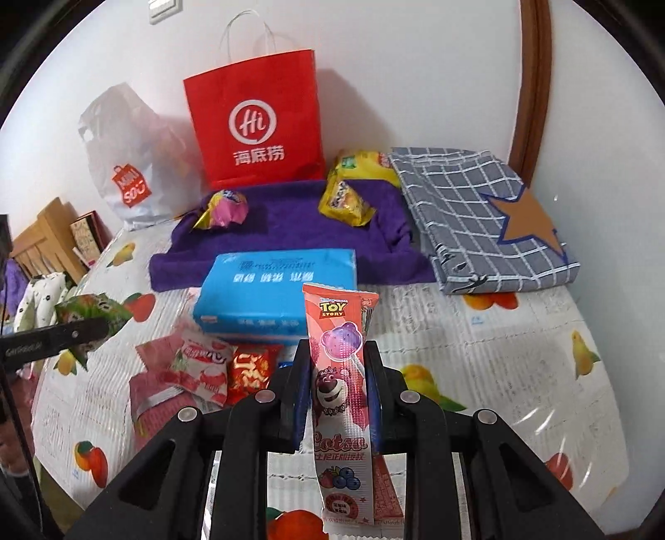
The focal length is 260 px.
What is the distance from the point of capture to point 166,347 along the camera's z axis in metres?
0.212

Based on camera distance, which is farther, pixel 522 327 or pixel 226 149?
pixel 226 149

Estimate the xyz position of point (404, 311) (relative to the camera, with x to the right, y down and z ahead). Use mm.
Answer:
(73, 31, 274)

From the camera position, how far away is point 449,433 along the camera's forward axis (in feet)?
0.208

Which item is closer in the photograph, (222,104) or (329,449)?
(329,449)

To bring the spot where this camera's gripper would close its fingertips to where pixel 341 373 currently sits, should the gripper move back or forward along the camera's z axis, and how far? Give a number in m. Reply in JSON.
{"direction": "back", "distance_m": 0.032}

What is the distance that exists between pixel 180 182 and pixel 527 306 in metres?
0.611

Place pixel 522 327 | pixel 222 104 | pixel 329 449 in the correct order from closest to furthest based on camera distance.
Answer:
pixel 329 449, pixel 522 327, pixel 222 104

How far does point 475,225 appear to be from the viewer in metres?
0.336

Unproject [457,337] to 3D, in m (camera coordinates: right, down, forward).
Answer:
(0.126, 0.058, 0.245)

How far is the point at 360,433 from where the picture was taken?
9.0 centimetres

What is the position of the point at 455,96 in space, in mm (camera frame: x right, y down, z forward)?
(252, -398, 397)

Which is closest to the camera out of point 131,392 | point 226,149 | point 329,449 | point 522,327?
point 329,449

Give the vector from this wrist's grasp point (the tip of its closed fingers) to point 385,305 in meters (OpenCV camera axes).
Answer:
(0.052, -0.012, 0.151)

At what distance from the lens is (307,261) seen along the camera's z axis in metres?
0.243

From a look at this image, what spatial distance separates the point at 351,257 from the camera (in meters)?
0.250

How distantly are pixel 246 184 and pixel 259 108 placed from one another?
152mm

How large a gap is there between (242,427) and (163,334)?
0.898 feet

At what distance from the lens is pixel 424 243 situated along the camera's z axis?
317 mm

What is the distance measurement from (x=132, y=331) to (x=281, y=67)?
0.440 meters

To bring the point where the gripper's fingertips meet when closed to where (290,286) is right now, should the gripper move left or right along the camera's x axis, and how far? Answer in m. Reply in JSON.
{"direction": "left", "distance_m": 0.043}

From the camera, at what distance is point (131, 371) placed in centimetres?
22.0

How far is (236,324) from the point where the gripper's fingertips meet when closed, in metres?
0.127

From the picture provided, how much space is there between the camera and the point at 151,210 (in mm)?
409

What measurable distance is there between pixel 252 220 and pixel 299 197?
9.1 centimetres

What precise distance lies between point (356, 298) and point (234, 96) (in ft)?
1.348

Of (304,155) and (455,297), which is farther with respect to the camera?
(304,155)
